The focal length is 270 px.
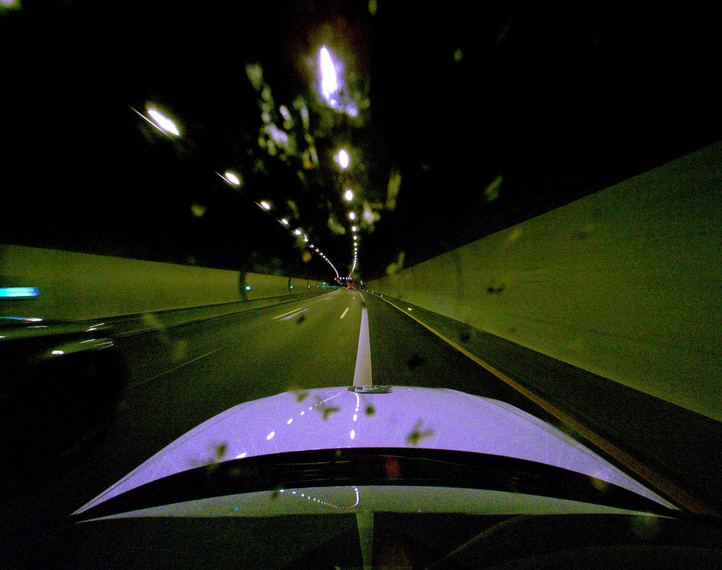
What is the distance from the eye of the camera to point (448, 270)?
13.0 m

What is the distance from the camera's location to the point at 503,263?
7794 millimetres

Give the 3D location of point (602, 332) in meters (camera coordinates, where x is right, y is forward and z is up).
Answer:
(3.95, 4.52, -0.80)

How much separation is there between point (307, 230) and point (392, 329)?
24221 millimetres

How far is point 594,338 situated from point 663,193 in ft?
7.86

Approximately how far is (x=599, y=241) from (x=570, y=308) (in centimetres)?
140

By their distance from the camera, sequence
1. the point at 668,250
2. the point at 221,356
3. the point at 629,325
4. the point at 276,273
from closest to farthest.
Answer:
1. the point at 668,250
2. the point at 629,325
3. the point at 221,356
4. the point at 276,273

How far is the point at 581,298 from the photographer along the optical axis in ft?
16.6

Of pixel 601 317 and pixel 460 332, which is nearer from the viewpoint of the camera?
pixel 601 317

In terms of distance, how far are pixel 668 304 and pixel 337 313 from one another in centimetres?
1286

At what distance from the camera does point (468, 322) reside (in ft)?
33.2

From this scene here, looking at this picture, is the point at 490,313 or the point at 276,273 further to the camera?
the point at 276,273

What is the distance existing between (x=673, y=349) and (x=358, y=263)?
62.3m

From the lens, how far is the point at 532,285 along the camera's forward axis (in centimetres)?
653

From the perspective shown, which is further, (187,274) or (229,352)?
(187,274)

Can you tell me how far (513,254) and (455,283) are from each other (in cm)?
496

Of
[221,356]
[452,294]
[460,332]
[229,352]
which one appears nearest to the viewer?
[221,356]

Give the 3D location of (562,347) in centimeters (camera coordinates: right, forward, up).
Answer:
(388, 533, -124)

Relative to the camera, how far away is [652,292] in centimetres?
380

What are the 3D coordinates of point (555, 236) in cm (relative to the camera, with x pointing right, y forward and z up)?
(388, 553, 94)

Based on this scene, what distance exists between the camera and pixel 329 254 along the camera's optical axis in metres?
55.1

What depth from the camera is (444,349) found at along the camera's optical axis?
6.64m

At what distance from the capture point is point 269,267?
35.0 meters
